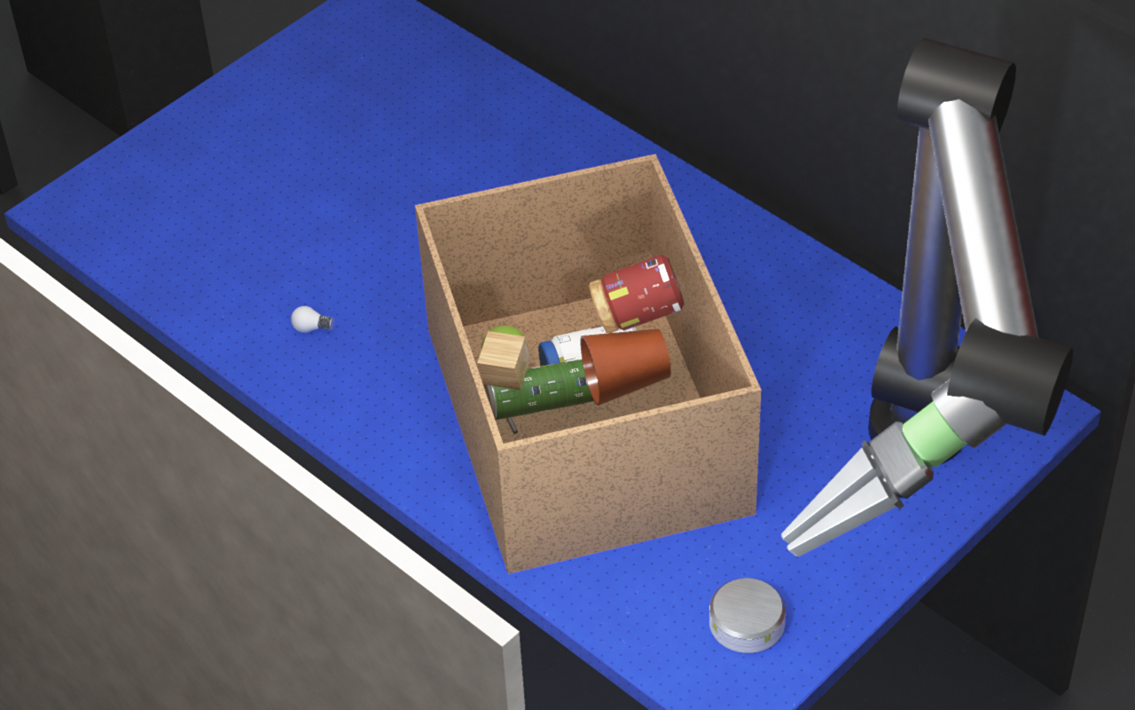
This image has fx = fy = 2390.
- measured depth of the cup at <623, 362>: 9 ft
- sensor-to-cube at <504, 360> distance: 9 ft
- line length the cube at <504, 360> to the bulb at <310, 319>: 1 ft
